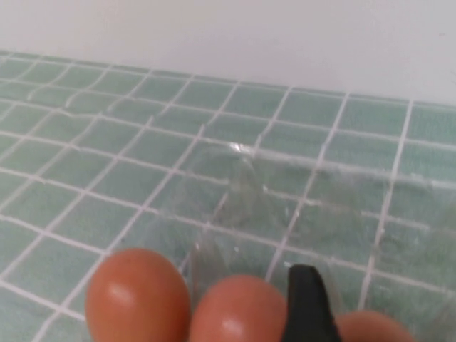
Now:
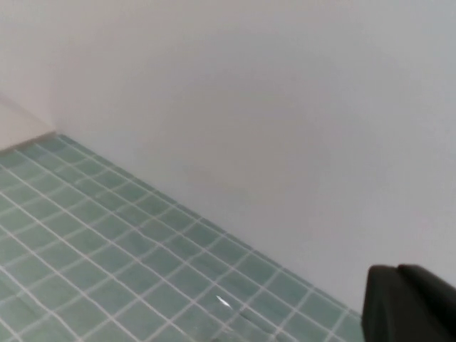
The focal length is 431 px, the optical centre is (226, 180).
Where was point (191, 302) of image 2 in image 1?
[169, 172]
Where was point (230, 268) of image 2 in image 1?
[216, 114]
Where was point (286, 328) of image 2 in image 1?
[328, 156]
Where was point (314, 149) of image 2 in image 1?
out of view
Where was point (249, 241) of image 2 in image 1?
[232, 71]
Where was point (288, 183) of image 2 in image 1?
out of view
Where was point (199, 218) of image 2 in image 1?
[151, 71]
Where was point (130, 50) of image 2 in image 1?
out of view
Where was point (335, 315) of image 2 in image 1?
[396, 117]
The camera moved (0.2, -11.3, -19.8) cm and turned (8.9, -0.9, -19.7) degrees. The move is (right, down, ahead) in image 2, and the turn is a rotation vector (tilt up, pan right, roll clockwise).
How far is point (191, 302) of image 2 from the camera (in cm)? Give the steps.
Same point in image 1: (169, 172)
Lens distortion: small
With the camera's turn undone = (169, 172) rotated by (-8.9, 0.9, 19.7) degrees = (170, 220)
Disparity in y = 220 - 302 = -82 px
Pixels from centre = 220 - 180 = 40 px
Depth = (focal length * move down - pixels from centre * move ahead) / disparity = (431 * (-11.3) - 40 * (-19.8)) / (-82) = (-4870.3 - (-792)) / (-82) = -4078.3 / (-82) = 49.7 cm
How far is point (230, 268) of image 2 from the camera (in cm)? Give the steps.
Same point in image 1: (216, 114)
Lens distortion: small
With the camera's turn undone = (216, 114) rotated by (-8.9, 0.9, 19.7) degrees = (234, 182)
Disparity in y = 182 - 268 = -86 px
Pixels from centre = 182 - 180 = 2 px
Depth = (focal length * move down - pixels from centre * move ahead) / disparity = (431 * (-11.3) - 2 * (-19.8)) / (-86) = (-4870.3 - (-39.6)) / (-86) = -4830.7 / (-86) = 56.2 cm
